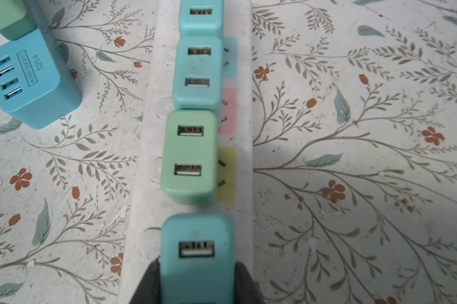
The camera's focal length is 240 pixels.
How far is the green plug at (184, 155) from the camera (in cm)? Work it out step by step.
True size ~ 2.5 cm
Edges: (163, 155), (218, 157)
Apparent size = sqrt((218 - 163)**2 + (157 - 155)**2) = 55 px
Distance from the camera = focal length * true size / apparent size = 240 * 2.5 / 55 = 10.9 cm
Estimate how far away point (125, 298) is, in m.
0.135
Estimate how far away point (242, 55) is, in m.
0.178
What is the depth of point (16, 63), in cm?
18.7
